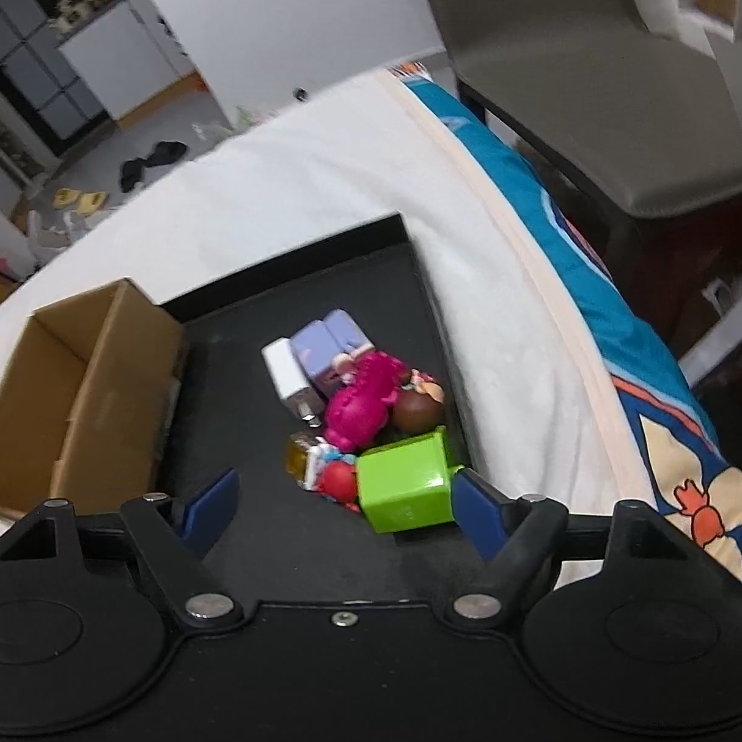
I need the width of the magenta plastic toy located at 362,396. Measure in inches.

1.3 inches

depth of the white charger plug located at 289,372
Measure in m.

0.302 meters

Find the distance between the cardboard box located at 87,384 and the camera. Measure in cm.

27.7 centimeters

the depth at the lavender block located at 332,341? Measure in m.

0.293 meters

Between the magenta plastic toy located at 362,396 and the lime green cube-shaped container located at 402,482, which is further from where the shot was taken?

the magenta plastic toy

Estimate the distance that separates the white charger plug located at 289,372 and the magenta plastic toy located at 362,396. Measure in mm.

56 millimeters

